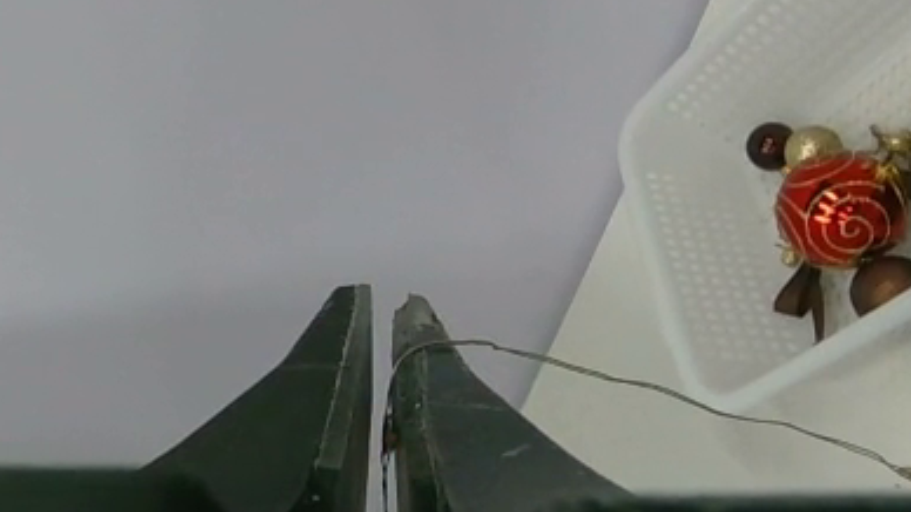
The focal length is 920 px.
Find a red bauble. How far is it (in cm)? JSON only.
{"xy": [841, 207], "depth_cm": 56.4}
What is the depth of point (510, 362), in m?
0.909
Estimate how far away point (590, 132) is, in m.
0.853
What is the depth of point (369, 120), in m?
0.784
